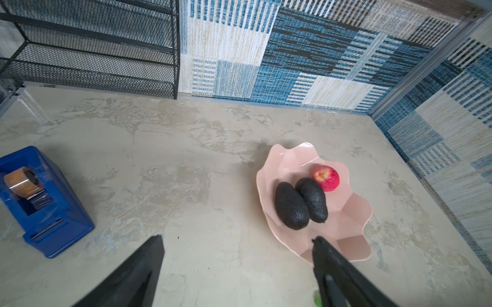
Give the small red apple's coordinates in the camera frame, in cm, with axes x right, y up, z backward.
(19.4, -5.5, -38.5)
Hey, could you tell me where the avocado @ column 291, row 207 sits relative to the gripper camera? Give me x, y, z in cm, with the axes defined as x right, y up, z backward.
(10.0, -10.5, -33.0)
